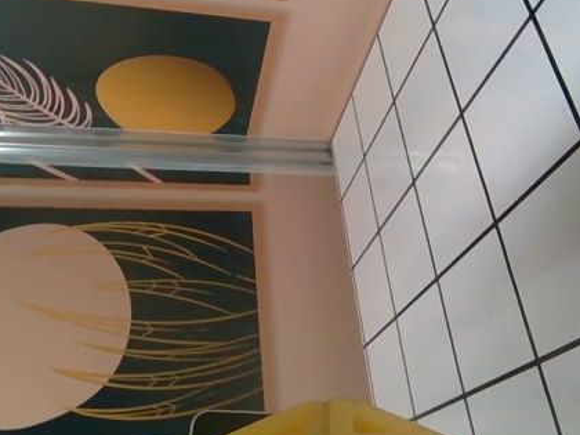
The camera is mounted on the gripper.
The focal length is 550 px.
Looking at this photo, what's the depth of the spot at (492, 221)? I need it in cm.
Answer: Roughly 38.6 cm
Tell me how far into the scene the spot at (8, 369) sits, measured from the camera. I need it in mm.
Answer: Roughly 635 mm
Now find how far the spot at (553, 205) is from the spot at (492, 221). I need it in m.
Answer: Roughly 0.065 m
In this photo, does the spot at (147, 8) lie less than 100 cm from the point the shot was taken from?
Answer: Yep
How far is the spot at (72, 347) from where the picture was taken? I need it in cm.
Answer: Roughly 66.0 cm
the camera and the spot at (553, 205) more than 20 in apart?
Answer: Nope
